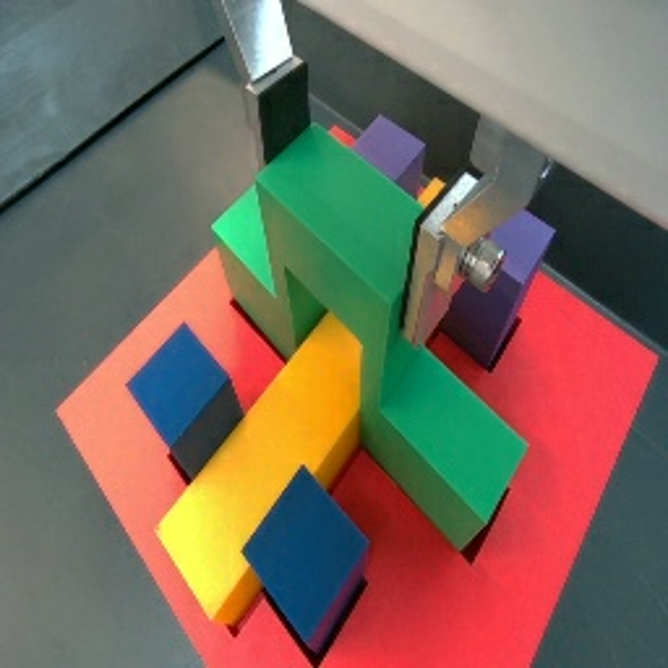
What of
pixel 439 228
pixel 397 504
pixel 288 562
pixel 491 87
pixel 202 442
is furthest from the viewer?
pixel 397 504

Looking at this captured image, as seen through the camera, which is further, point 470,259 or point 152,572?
point 152,572

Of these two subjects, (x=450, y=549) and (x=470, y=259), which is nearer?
(x=470, y=259)

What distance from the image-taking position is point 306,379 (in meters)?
0.186

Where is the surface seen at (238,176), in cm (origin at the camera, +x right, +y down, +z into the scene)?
(-7.8, -10.5, 36.1)

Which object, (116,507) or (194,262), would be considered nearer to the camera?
(116,507)

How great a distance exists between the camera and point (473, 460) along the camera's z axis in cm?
15.9

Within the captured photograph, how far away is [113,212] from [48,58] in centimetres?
13.1

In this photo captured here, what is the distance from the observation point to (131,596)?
0.228 metres

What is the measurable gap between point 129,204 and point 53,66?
0.128 m

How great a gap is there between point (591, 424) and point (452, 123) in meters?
0.191

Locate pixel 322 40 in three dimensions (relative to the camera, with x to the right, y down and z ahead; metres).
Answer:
(-0.004, -0.194, 0.357)

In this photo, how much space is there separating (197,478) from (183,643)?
9.6 cm

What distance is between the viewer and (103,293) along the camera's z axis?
31.5 centimetres

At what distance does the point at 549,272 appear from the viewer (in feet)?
0.995

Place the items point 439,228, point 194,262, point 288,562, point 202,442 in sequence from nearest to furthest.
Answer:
point 439,228
point 288,562
point 202,442
point 194,262

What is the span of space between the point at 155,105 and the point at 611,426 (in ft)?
1.412

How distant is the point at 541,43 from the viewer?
6.1cm

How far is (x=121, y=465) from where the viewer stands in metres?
0.203

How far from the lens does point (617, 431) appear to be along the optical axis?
0.198 meters

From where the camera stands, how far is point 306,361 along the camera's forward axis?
190 mm

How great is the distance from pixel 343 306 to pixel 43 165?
361mm

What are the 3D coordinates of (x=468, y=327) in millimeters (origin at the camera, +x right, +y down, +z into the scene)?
(72, -2, 207)
